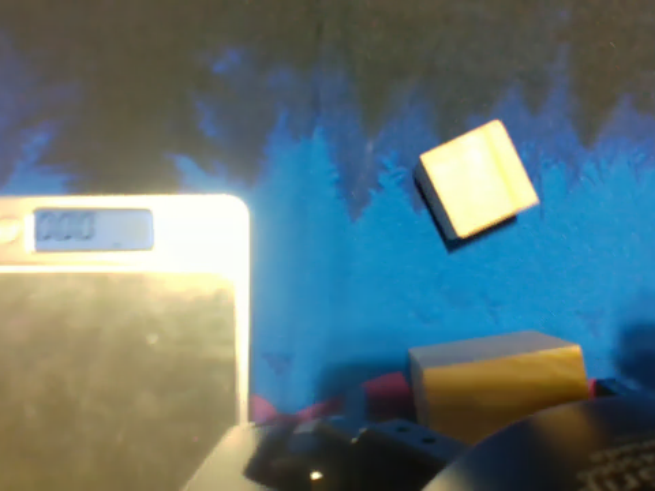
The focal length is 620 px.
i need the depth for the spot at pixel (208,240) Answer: 22.2 centimetres from the camera.
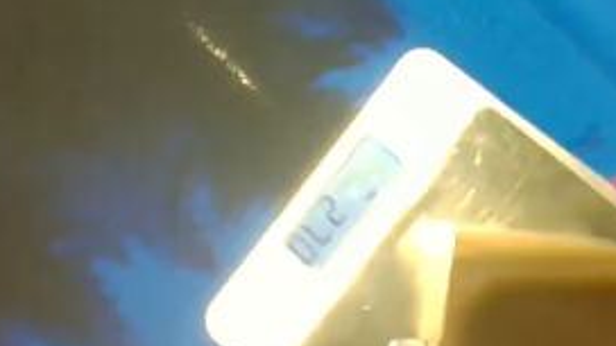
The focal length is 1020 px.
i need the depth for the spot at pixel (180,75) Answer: 31.1 centimetres from the camera.
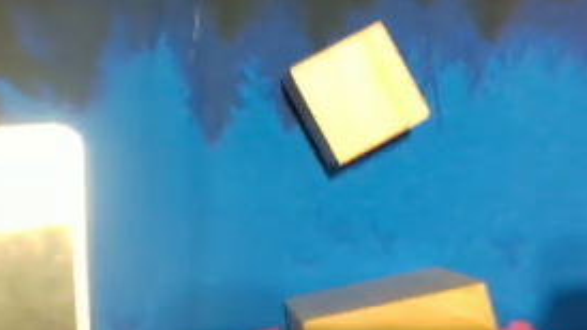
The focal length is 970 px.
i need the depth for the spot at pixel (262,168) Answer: 29.6 centimetres from the camera.
